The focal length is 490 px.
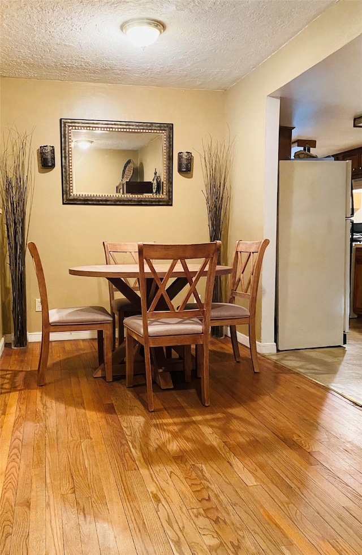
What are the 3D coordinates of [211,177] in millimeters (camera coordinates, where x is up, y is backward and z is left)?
(986, -4820, -299)

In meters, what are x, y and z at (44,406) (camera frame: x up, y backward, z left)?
(-0.75, -2.81, 0.79)

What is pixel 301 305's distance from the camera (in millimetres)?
4133

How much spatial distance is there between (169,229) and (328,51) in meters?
2.27

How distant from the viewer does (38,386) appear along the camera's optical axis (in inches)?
125

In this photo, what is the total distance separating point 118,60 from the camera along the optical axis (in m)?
3.92

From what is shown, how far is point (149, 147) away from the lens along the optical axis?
4668mm

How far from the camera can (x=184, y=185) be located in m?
4.82

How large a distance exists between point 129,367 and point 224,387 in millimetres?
629

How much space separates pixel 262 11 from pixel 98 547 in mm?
3017

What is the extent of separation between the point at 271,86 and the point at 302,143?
2.50 m

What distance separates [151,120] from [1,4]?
6.31 feet

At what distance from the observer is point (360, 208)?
7.34m

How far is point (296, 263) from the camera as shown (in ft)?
13.5

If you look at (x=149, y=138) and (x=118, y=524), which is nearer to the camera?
(x=118, y=524)

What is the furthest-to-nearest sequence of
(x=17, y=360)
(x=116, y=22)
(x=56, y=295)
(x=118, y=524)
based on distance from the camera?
(x=56, y=295), (x=17, y=360), (x=116, y=22), (x=118, y=524)

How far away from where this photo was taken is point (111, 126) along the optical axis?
4.56 m

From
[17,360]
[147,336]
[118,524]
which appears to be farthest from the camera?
[17,360]

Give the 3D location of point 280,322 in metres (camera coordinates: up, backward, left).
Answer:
(-0.38, -4.11, -0.84)

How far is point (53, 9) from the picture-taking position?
3.03m

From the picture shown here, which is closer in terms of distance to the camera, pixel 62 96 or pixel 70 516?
pixel 70 516

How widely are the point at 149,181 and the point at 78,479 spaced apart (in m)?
3.25
